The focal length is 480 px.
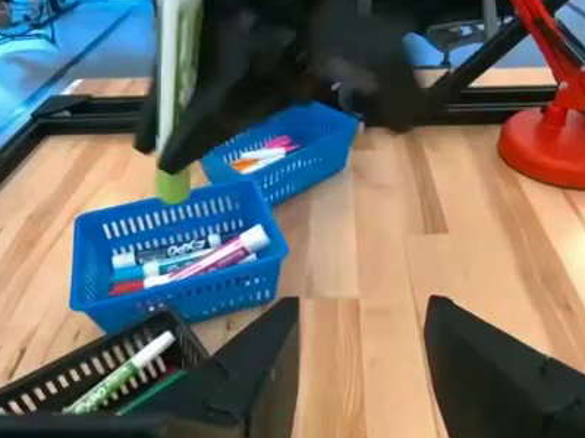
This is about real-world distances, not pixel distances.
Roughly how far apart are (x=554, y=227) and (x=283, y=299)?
0.410 m

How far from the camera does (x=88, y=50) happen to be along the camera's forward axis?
12.054 feet

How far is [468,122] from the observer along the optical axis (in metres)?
0.601

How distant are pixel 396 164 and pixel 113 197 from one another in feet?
1.028

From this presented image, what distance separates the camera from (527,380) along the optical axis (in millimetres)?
65

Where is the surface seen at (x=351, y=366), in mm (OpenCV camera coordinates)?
(42, 105, 330)

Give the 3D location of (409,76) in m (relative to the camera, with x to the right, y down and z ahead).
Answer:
(0.046, -0.056, 0.186)

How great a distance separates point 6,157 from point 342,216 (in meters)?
0.407

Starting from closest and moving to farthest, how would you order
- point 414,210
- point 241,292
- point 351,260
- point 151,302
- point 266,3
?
point 266,3 < point 151,302 < point 241,292 < point 351,260 < point 414,210

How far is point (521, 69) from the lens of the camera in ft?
2.320

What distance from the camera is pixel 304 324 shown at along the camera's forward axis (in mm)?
364

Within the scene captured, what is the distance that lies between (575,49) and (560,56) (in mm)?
17

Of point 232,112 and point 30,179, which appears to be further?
point 30,179

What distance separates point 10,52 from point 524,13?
162.85 inches

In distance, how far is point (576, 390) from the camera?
6.1 cm

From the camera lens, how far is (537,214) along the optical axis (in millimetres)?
448

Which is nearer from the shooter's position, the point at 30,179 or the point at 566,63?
the point at 566,63

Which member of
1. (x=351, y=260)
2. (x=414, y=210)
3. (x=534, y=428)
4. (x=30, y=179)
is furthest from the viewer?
(x=30, y=179)

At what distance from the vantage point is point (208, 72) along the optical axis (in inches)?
8.55

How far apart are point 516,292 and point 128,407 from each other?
0.301m

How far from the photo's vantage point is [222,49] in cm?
21.2

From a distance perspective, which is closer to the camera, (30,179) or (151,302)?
(151,302)

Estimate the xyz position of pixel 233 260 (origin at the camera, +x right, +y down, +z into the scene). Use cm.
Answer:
(-4.4, 3.2, 36.8)
